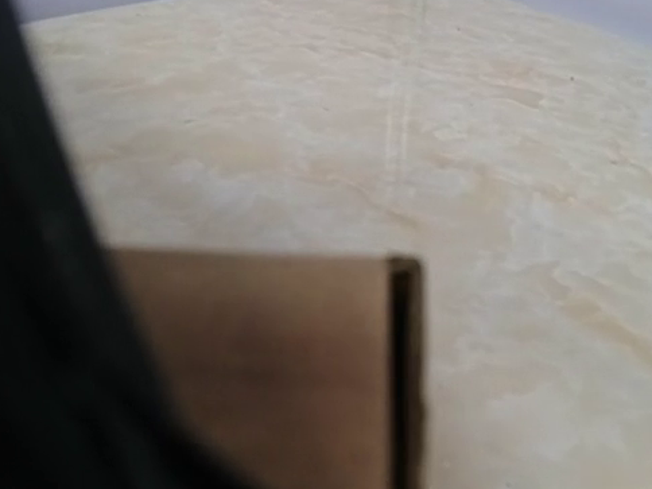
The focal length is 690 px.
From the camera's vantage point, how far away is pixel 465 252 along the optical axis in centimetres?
25.1

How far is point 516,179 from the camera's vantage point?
0.300 m

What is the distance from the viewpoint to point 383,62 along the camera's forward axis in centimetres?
43.3

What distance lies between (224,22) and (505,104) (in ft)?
0.800

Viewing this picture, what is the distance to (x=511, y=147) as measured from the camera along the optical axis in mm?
329

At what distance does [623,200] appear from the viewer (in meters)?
0.287

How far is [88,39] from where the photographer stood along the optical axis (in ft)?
1.557

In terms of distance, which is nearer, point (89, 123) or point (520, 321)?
point (520, 321)

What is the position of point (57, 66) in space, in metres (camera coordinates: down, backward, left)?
(-0.115, -0.425, 0.175)

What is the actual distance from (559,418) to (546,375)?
0.017 meters

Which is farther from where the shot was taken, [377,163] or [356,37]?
[356,37]

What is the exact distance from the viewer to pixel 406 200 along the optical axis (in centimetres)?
28.3

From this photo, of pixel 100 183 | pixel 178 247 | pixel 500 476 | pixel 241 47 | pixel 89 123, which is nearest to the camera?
pixel 500 476

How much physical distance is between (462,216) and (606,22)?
405 mm

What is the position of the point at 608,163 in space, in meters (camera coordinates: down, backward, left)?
(-0.040, -0.318, -0.138)

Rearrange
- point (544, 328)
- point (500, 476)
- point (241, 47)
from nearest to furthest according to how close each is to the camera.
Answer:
point (500, 476) < point (544, 328) < point (241, 47)

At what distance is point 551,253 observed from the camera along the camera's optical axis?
25.1cm

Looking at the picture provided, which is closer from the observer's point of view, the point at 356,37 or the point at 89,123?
the point at 89,123

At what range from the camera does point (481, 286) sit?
0.765ft

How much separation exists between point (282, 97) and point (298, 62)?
0.065 m

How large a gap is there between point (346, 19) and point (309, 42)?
71mm

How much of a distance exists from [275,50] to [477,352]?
0.306m

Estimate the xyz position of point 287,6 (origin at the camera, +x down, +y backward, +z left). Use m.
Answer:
(-0.200, -0.559, 0.033)
